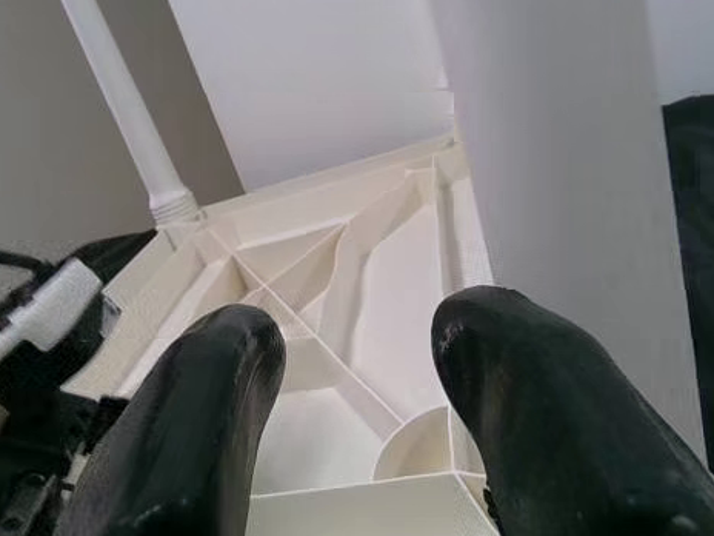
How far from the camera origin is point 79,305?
21.7 cm

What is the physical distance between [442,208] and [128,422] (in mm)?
381

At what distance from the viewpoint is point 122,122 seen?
1.933 feet

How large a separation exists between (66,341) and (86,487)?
0.17 m

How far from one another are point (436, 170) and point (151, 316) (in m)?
0.24

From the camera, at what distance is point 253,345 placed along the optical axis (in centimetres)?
8.3

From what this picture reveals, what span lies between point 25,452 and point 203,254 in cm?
33.4

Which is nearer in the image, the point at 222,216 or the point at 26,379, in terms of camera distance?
the point at 26,379

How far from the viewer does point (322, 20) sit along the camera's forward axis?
0.57m

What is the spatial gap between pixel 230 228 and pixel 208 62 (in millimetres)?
187

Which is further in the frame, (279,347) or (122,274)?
(122,274)

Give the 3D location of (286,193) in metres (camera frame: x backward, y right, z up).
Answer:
(-0.558, -0.063, 0.067)

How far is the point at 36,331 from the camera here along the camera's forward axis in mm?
207

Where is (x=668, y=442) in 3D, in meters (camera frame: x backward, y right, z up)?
(-0.065, 0.031, -0.017)

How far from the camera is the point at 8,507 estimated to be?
0.700 feet

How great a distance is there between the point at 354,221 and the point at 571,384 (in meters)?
0.39

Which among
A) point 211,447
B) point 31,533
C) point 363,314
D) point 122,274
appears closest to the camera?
point 211,447

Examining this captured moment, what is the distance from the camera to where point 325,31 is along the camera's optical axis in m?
0.57

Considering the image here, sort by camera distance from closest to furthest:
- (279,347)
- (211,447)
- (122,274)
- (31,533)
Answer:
1. (211,447)
2. (279,347)
3. (31,533)
4. (122,274)

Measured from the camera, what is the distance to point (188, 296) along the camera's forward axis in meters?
0.46

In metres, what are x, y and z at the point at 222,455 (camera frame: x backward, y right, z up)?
(-0.062, -0.013, -0.018)

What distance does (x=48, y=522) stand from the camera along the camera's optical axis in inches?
8.58

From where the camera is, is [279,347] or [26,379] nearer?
[279,347]
